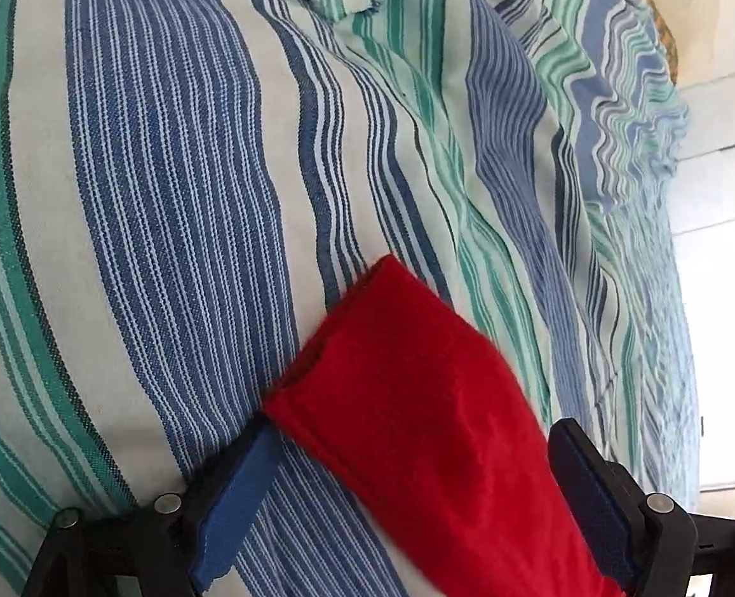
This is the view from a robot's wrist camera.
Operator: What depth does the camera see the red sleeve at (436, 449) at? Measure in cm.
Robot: 11.0
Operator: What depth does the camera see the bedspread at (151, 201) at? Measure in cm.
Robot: 7.3
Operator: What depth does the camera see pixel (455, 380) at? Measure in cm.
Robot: 11.7
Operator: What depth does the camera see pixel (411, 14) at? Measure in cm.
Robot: 15.5
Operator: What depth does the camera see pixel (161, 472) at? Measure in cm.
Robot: 6.7
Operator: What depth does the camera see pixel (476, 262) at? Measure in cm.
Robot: 17.0
